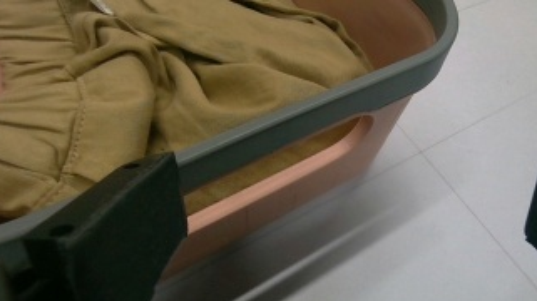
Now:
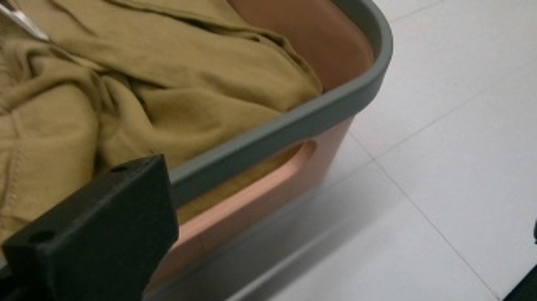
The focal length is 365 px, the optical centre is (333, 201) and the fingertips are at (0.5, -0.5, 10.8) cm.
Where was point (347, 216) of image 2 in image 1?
[391, 207]
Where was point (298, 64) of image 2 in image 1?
[350, 48]
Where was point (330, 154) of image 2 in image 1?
[380, 140]
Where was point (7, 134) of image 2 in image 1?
[72, 97]
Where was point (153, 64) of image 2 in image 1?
[211, 39]
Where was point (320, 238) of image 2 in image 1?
[362, 227]
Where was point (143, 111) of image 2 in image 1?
[198, 84]
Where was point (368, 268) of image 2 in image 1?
[412, 261]
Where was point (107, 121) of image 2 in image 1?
[162, 95]
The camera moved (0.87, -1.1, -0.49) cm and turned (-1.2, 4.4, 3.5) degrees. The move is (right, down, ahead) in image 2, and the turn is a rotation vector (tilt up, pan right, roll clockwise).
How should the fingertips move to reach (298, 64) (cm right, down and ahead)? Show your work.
In image 1: (350, 48)
Lens distortion: small
Corrected for the turn = (350, 48) rotated by (1.2, -4.4, -3.5) degrees = (312, 39)
Parallax in y = 39 - 64 = -25 px
Pixels from centre = 39 - 201 = -162 px
Depth = (focal length * move down - pixels from centre * move ahead) / parallax = (365 * (-1.1) - (-162) * (-0.49)) / (-25) = (-401.5 - 79.38) / (-25) = -480.88 / (-25) = 19.2 cm
Right of the camera = (x - centre x) * depth / focal length = (298 - 333) * 19.2 / 365 = -1.8 cm
Down from the camera = (y - centre y) * depth / focal length = (64 - 201) * 19.2 / 365 = -7.2 cm
From the fingertips = (right, down, depth) - fingertips = (-1.8, -7.2, 19.2) - (0.5, -0.5, 10.8) = (-2.3, -6.7, 8.4) cm
Between the fingers? no
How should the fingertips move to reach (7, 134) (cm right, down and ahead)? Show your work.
In image 1: (72, 97)
Lens distortion: small
Corrected for the turn = (72, 97) rotated by (1.2, -4.4, -3.5) degrees = (19, 100)
Parallax in y = 100 - 134 = -34 px
Pixels from centre = 100 - 201 = -101 px
Depth = (focal length * move down - pixels from centre * move ahead) / parallax = (365 * (-1.1) - (-101) * (-0.49)) / (-34) = (-401.5 - 49.49) / (-34) = -450.99 / (-34) = 13.3 cm
Right of the camera = (x - centre x) * depth / focal length = (7 - 333) * 13.3 / 365 = -11.9 cm
Down from the camera = (y - centre y) * depth / focal length = (134 - 201) * 13.3 / 365 = -2.4 cm
From the fingertips = (right, down, depth) - fingertips = (-11.9, -2.4, 13.3) - (0.5, -0.5, 10.8) = (-12.4, -1.9, 2.5) cm
Between the fingers? no
